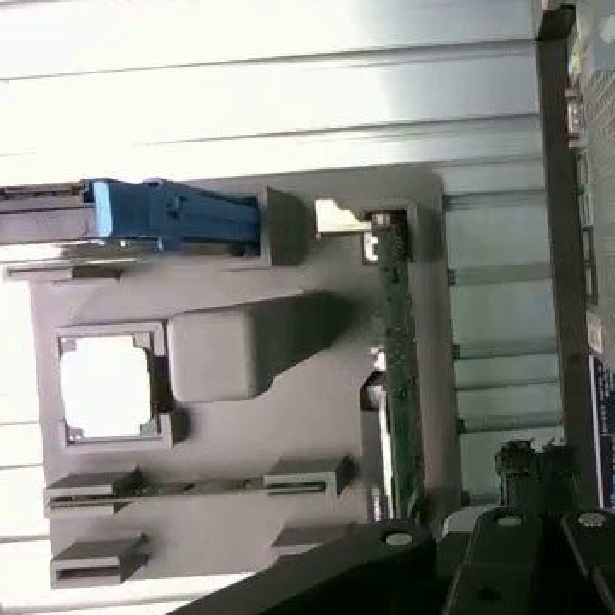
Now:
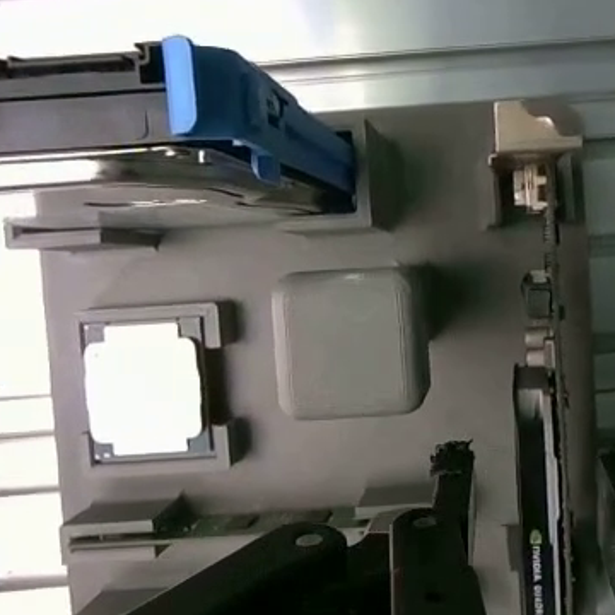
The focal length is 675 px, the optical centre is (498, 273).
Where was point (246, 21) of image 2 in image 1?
[188, 104]
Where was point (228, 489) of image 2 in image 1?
[171, 463]
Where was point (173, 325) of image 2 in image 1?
[129, 338]
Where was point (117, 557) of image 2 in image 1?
[85, 513]
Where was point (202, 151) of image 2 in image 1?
[122, 241]
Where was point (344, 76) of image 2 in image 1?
[262, 146]
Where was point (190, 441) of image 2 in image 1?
[142, 426]
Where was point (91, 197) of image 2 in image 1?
[59, 259]
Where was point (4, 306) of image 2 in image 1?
[0, 323]
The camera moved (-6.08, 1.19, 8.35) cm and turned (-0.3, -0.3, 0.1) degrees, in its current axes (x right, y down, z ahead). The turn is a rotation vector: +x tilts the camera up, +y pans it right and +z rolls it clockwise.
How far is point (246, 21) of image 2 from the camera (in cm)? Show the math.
Same point in image 1: (188, 104)
Lens distortion: small
Corrected for the turn = (188, 104) rotated by (0.3, 0.3, -0.1) degrees = (192, 101)
Shift in y = 101 - 21 = 80 px
Pixels from centre = 101 - 273 = -172 px
Depth = (focal length × move down - pixels from centre × move ahead) / shift = (675 × 1.19 - (-172) × 8.35) / 80 = (803.25 - (-1436.2)) / 80 = 2239.45 / 80 = 28.0 cm
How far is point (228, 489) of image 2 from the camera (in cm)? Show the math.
Same point in image 1: (171, 463)
Lens distortion: small
Corrected for the turn = (171, 463) rotated by (0.3, 0.3, -0.1) degrees = (176, 459)
Shift in x = 176 - 228 = -52 px
Pixels from centre = 176 - 498 = -322 px
Depth = (focal length × move right - pixels from centre × move ahead) / shift = (675 × (-6.08) - (-322) × 8.35) / (-52) = (-4104 - (-2688.7)) / (-52) = -1415.3 / (-52) = 27.2 cm
